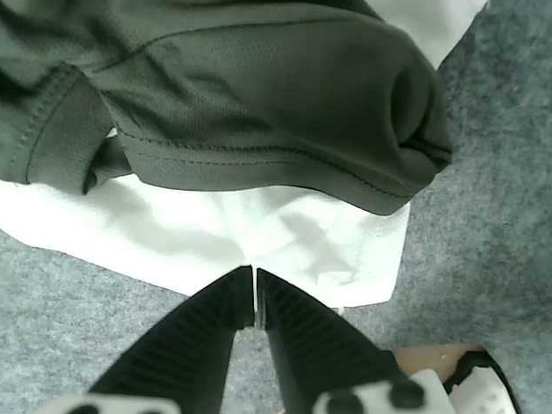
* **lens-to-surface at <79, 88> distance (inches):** 4.9
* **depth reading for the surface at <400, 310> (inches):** 7.9
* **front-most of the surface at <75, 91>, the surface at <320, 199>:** surface at <75, 91>
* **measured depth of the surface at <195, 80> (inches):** 5.2
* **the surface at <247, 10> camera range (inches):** 4.7
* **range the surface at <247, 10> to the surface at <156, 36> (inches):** 1.2
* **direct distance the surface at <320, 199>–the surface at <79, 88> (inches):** 3.7
